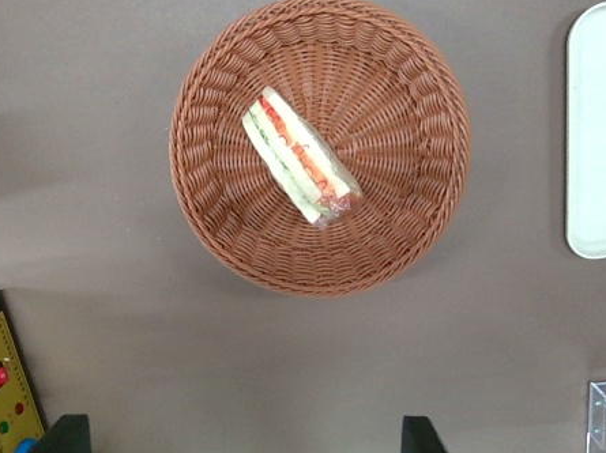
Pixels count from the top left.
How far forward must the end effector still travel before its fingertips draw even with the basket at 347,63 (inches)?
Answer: It's 15.5 in.
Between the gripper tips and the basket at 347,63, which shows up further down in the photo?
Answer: In the photo, the gripper tips appear further down.
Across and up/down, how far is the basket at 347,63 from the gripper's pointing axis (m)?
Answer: It's 0.072 m right and 0.180 m up in the gripper's frame.
